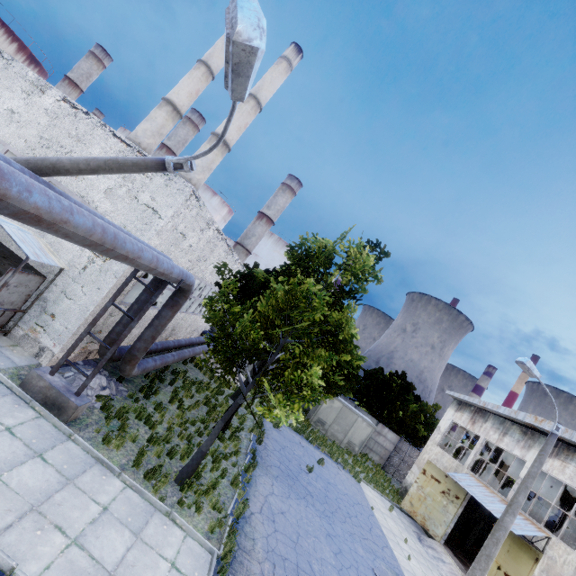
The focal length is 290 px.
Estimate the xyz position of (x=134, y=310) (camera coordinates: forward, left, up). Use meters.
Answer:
(10.45, 5.57, -0.80)

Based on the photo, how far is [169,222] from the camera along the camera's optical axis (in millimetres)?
10742

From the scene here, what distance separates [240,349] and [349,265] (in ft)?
15.1

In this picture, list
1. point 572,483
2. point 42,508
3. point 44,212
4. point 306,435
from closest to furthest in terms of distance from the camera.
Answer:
1. point 44,212
2. point 42,508
3. point 572,483
4. point 306,435

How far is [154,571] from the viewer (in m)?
6.13

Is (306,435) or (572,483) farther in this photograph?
(306,435)

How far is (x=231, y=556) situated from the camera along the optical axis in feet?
25.6

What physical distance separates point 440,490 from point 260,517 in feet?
55.0

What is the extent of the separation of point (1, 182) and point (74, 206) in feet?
3.87

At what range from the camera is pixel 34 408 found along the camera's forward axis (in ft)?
25.7

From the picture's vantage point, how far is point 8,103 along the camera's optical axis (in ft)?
36.0

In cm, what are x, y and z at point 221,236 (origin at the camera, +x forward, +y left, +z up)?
(1603, 368, 288)

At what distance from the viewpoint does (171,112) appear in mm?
32125

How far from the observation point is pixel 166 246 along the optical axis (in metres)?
11.6

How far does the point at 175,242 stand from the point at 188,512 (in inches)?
368

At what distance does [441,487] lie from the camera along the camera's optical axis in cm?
2036

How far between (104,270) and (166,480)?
713 centimetres

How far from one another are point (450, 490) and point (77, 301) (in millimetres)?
25202

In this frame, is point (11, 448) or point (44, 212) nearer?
point (44, 212)

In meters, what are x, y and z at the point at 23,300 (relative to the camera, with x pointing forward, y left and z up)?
(9.89, 9.07, -0.42)

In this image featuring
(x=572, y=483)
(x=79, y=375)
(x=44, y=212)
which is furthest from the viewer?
(x=572, y=483)

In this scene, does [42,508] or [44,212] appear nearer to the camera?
[44,212]

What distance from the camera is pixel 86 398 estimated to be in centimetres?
866
